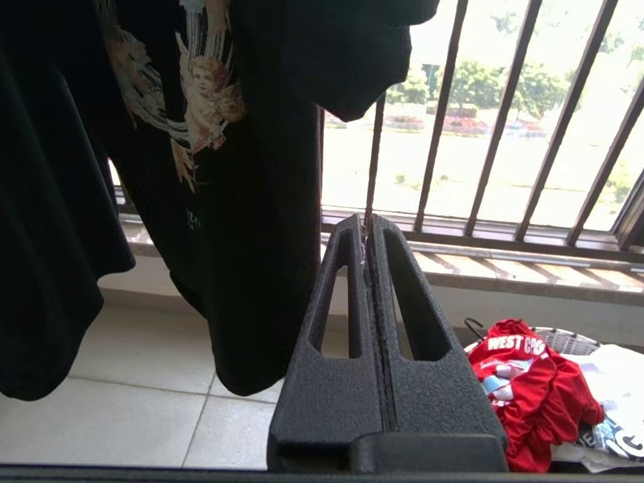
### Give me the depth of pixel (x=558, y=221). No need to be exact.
108 centimetres

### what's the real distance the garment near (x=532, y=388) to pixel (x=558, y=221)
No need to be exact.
58 centimetres

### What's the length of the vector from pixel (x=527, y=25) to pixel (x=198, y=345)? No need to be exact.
108 centimetres

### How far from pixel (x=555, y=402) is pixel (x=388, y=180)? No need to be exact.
60 centimetres

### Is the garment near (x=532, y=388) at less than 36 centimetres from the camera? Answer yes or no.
no

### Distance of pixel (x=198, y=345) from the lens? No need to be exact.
120 centimetres

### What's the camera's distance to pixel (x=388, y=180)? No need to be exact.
106 centimetres

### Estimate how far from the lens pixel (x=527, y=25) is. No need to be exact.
79 centimetres

